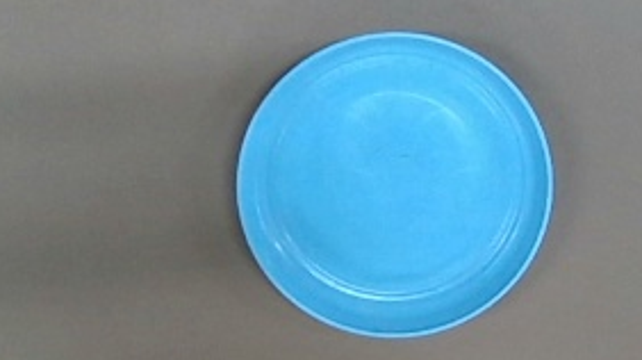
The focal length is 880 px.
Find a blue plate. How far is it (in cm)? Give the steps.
Pixel: (397, 185)
Endpoints: (284, 75), (505, 295)
Size in pixels = sqrt((505 - 284)^2 + (295 - 75)^2) = 312 px
True size ≈ 19.8 cm
Depth = focal length * true size / size in pixels = 880 * 19.8 / 312 = 55.8 cm
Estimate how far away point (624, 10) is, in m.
0.546
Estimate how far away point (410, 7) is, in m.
0.547
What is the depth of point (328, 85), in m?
0.550
